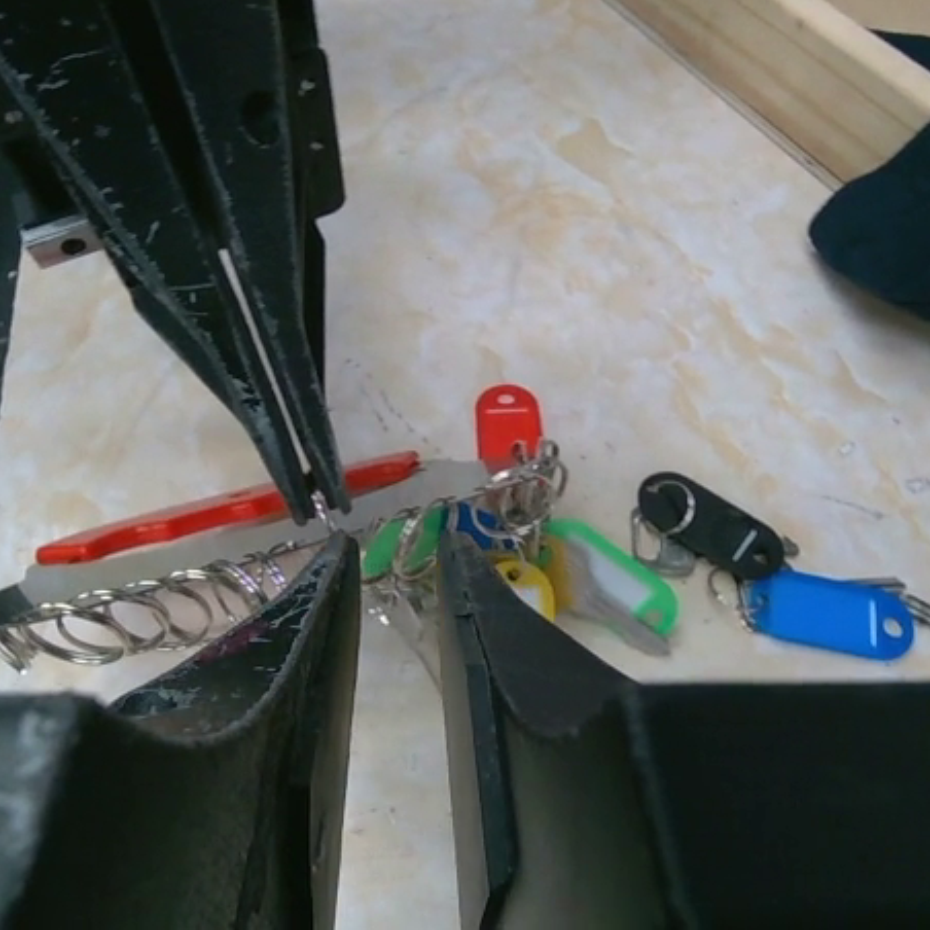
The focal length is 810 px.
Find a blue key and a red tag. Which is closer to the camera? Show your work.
Blue key: at (801, 610), depth ≈ 24.1 cm
Red tag: at (509, 420), depth ≈ 27.8 cm
Depths: 24.1 < 27.8
Answer: blue key
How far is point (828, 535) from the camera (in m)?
0.258
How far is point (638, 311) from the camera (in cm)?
30.5
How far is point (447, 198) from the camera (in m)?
0.337
